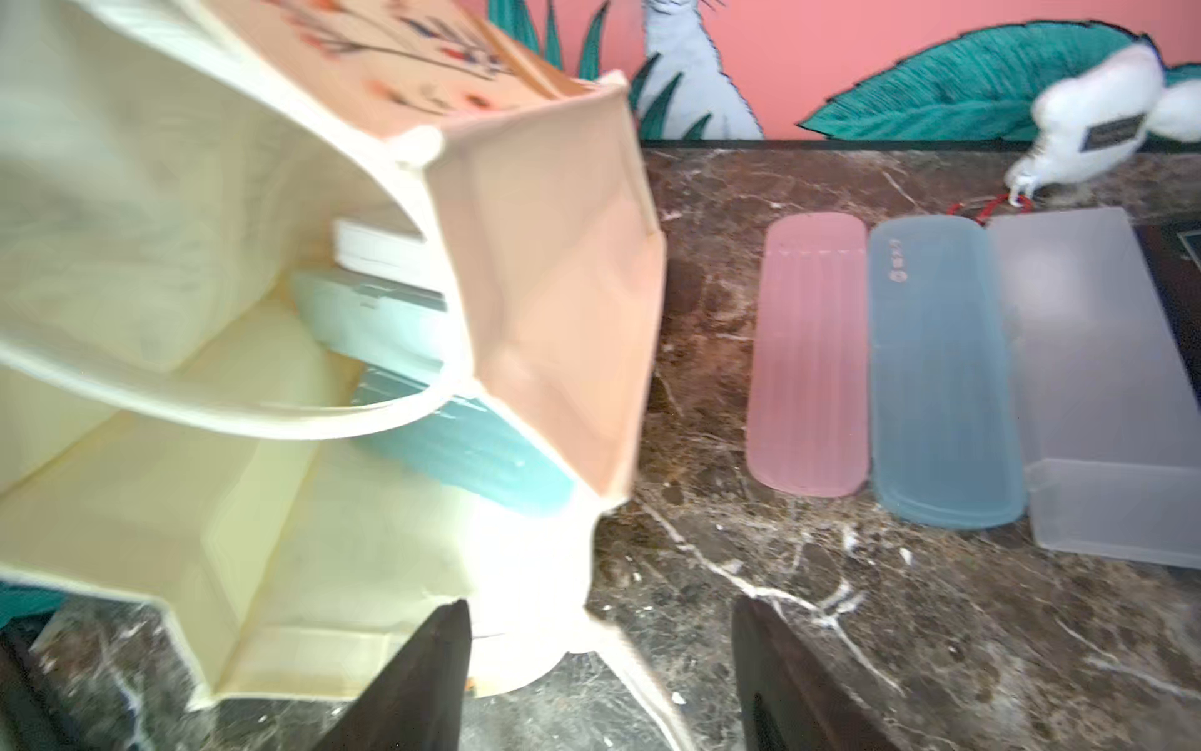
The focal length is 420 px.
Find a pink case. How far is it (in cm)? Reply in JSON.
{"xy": [807, 420], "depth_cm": 28.7}
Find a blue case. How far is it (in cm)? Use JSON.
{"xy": [944, 429], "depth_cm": 26.2}
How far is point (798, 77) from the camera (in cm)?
38.7
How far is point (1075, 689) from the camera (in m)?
0.215
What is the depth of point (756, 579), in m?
0.276
